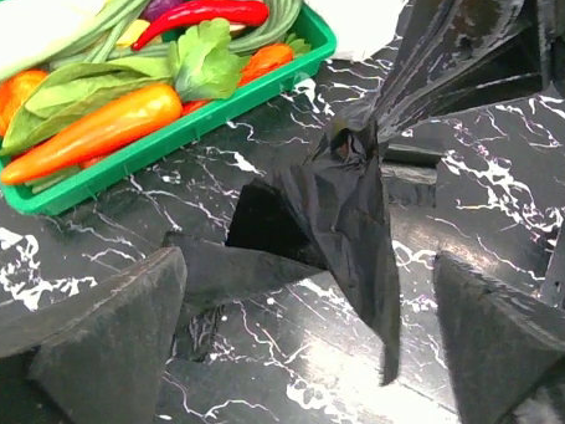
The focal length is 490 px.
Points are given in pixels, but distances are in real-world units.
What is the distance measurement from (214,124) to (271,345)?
245mm

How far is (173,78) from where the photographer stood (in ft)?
1.649

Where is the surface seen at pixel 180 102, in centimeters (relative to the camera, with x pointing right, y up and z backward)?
(-10.2, 11.0, -49.2)

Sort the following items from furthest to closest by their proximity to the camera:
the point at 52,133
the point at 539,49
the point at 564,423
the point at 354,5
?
the point at 354,5, the point at 52,133, the point at 539,49, the point at 564,423

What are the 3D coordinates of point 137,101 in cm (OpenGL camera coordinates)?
(-14.0, 10.7, -47.3)

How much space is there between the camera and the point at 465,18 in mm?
155

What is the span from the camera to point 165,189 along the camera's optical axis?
0.529m

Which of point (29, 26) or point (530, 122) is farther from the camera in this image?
point (530, 122)

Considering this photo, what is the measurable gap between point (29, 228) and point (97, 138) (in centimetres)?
12.6

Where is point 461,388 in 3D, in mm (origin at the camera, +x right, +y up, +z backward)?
(45, -44, -120)

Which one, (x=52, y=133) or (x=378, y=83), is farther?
(x=378, y=83)

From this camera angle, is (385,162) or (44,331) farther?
(385,162)

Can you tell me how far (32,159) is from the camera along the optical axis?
45.1cm

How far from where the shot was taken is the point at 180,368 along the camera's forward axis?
1.541 feet

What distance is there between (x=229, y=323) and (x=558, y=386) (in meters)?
0.429

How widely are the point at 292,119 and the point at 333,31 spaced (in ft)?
0.361

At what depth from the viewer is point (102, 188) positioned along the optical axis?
1.695ft

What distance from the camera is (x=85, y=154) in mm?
467

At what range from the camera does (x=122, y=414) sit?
11.1cm

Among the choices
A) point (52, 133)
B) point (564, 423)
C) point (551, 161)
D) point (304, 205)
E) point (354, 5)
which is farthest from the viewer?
point (551, 161)

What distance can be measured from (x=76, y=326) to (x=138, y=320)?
0.027 metres

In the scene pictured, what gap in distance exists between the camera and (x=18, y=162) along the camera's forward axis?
45.0cm

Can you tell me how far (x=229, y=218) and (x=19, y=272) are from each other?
0.211m
